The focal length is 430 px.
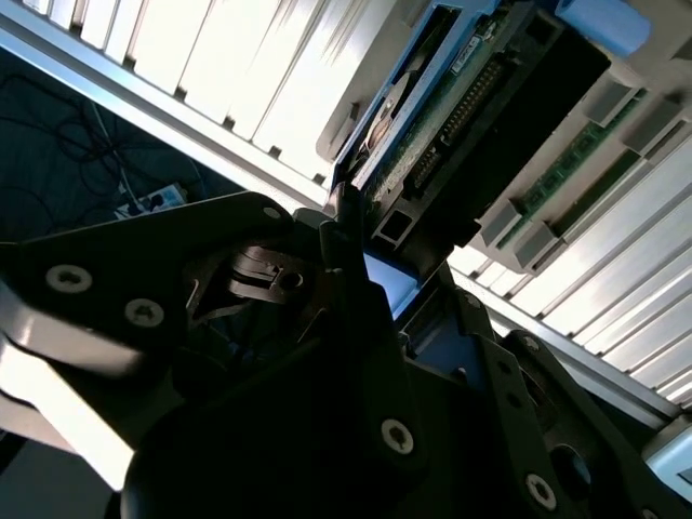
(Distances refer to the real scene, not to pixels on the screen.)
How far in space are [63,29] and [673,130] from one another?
1.370 ft

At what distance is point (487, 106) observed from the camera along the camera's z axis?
4.39 inches

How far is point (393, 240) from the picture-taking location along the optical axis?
0.433 feet

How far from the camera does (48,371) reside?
0.07 meters

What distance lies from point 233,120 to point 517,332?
272mm

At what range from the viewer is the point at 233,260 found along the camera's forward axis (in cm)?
10.4

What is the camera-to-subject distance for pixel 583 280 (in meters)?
0.37

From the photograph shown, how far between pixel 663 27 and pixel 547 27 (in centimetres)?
23.5

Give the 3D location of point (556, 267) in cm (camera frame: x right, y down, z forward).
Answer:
(18.2, 0.9, 36.7)

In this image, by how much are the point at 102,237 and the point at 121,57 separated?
0.29 metres

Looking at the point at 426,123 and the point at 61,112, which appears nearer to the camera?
the point at 426,123

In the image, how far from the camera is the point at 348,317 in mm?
85

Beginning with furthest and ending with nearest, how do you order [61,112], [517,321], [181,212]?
[61,112] > [517,321] > [181,212]

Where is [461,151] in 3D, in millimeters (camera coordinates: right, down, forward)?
(32, -29, 118)

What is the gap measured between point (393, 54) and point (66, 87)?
3.935 ft

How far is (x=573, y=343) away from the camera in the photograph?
0.41 meters

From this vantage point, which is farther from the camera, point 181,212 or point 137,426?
point 181,212

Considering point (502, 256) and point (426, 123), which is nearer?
point (426, 123)

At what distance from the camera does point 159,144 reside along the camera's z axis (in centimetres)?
120.3

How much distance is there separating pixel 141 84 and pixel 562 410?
0.33m

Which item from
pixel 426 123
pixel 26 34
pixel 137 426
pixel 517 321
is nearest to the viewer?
pixel 137 426

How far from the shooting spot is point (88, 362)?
0.213ft

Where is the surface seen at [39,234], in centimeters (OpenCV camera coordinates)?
(-98.3, -7.6, 136.3)
